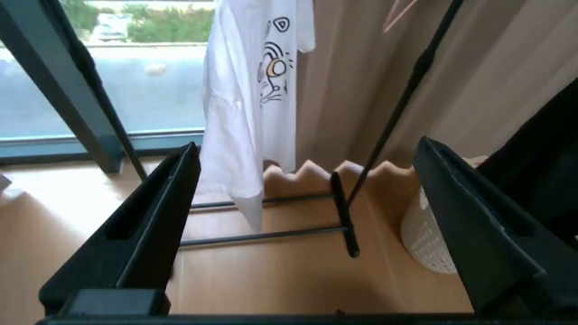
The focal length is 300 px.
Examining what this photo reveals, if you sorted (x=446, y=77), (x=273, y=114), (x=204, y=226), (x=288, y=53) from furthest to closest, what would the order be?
1. (x=204, y=226)
2. (x=446, y=77)
3. (x=273, y=114)
4. (x=288, y=53)

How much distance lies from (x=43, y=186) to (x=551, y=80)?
2.213 meters

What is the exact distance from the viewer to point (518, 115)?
1290mm

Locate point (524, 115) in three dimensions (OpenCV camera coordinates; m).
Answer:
(1.060, -0.215, 1.292)

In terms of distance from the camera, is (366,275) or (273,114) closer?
(273,114)

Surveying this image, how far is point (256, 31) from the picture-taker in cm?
49.1

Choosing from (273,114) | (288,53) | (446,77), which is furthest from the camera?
(446,77)

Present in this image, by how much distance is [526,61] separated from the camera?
3.308 feet

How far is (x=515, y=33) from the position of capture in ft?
2.924

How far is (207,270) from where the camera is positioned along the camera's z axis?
1.182m

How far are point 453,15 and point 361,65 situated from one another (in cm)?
38.9

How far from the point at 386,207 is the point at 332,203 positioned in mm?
261

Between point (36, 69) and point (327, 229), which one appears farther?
point (327, 229)

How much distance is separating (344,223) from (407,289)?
36.5 cm

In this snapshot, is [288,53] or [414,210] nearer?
[288,53]

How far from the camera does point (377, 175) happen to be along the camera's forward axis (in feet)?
4.970

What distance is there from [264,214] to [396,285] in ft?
2.081

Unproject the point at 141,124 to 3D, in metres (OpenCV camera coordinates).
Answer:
(-0.689, -0.187, 1.392)

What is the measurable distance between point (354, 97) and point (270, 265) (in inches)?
29.37

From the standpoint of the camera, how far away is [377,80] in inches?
41.09

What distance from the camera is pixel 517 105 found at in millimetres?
1223

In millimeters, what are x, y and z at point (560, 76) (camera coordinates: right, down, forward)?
(1040, -331, 1101)

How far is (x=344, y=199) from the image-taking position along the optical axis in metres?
1.379
